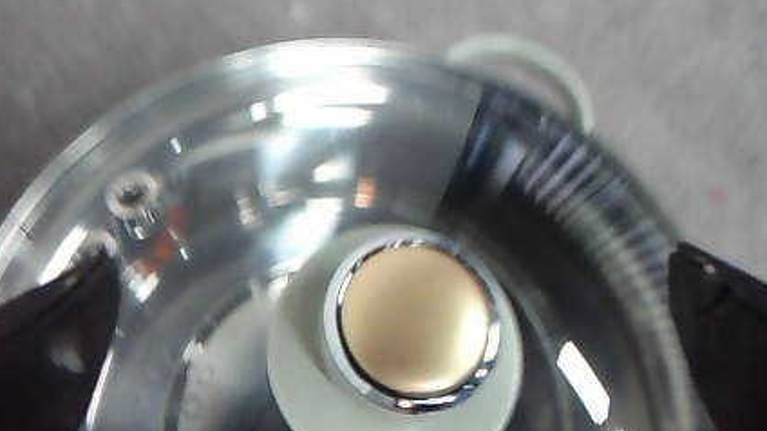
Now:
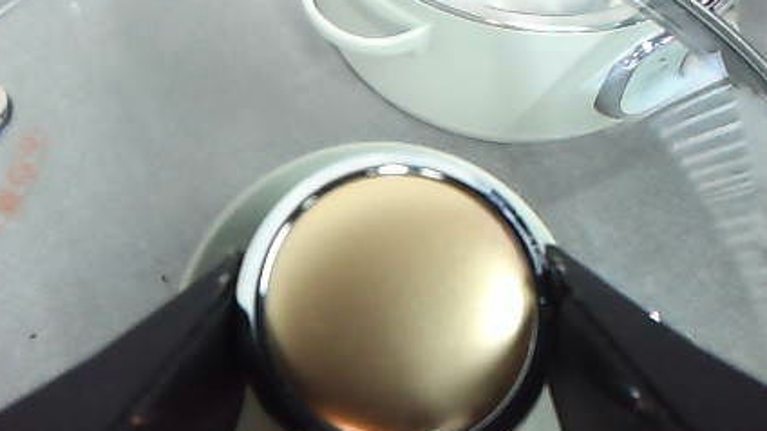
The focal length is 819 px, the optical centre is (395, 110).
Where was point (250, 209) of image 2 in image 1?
moved
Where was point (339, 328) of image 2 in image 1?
moved
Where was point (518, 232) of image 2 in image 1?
moved
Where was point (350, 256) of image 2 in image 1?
moved
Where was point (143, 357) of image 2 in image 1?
on the gripper
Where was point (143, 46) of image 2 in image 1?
out of view
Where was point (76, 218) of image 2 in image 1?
out of view
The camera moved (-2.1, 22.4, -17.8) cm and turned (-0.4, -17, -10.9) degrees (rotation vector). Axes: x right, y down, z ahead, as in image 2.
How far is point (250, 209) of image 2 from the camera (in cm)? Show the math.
Same point in image 1: it moved, so can't triangulate
Estimated depth: about 13.0 cm
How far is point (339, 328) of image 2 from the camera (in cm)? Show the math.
Same point in image 1: it moved, so can't triangulate
Estimated depth: about 10.6 cm
